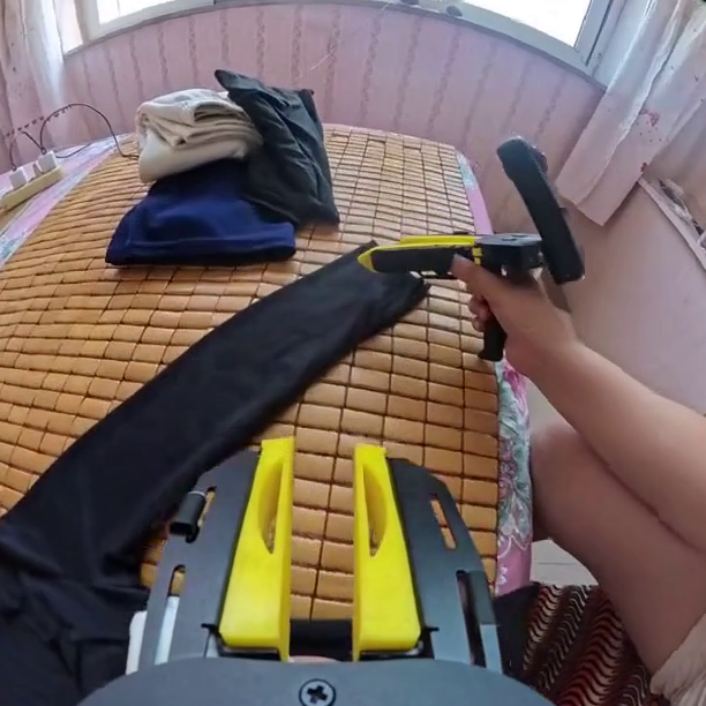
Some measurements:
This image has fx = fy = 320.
the surface at <57, 520> vs the surface at <195, 177> nearer:
The surface at <57, 520>
more distant of the surface at <494, 355> / the surface at <328, 188>:
The surface at <328, 188>
depth to the surface at <60, 497>:
0.226m
lens-to-surface at <313, 292> distance:
0.404m
depth reading for the surface at <201, 669>:
0.033m
real distance the surface at <60, 497> to the surface at <57, 520>:
0.025m
